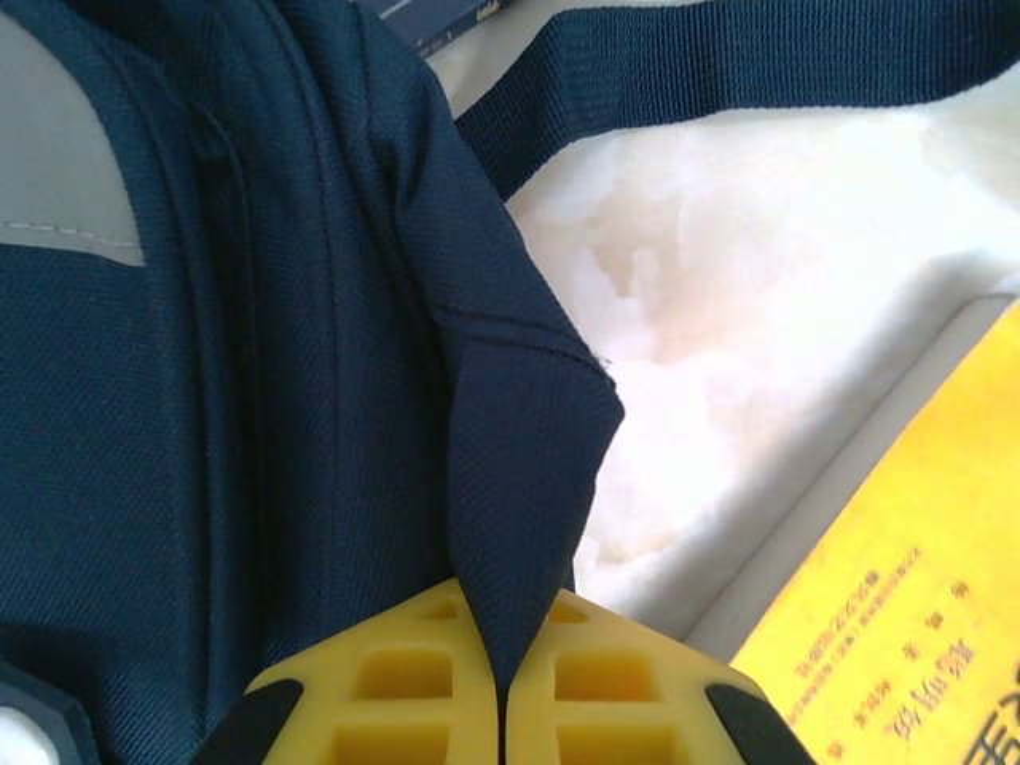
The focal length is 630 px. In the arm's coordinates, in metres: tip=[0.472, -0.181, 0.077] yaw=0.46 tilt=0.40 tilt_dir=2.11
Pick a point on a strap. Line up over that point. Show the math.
Strap: at (765, 56)
Where the gripper would land: (512, 516)
Offset right in the image ~ 0.053 m
Offset up in the image ~ 0.102 m
Image right, in the arm's axes = (cos(yaw), sin(yaw)) = (cos(0.46), sin(0.46)) = (0.896, 0.444)
Image up, in the arm's axes = (-sin(yaw), cos(yaw)) = (-0.444, 0.896)
Move = offset right * image right + offset up * image up = 0.053 * (0.896, 0.444) + 0.102 * (-0.444, 0.896) = (0.002, 0.115) m
New position = tip + move = (0.472, -0.181) + (0.002, 0.115) = (0.474, -0.066) m
Distance to move = sqrt(0.002**2 + 0.115**2) = 0.115 m
Already lined up (within 0.02 m)? 0.115 >= 0.02, so no
